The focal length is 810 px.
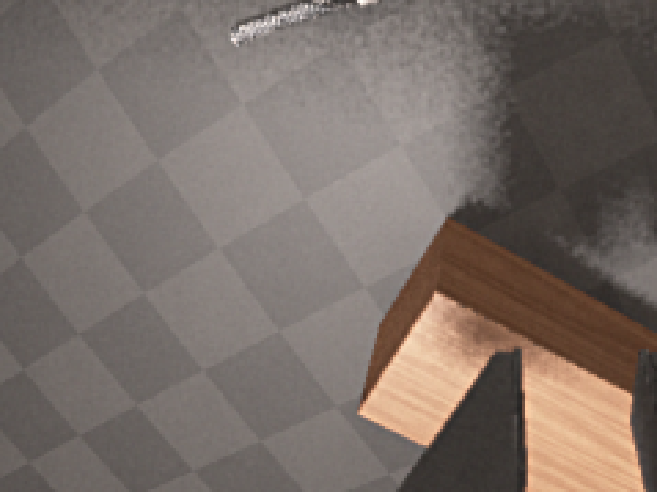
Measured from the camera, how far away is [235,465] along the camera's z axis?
0.275 metres

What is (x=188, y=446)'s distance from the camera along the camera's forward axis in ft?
0.903

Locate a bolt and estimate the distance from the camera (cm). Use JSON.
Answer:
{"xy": [312, 9], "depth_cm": 19.9}

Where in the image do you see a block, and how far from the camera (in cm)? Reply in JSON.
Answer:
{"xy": [559, 372], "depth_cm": 18.5}

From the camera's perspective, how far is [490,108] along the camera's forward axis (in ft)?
0.679

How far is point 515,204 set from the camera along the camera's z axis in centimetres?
21.7

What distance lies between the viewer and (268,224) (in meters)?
0.233
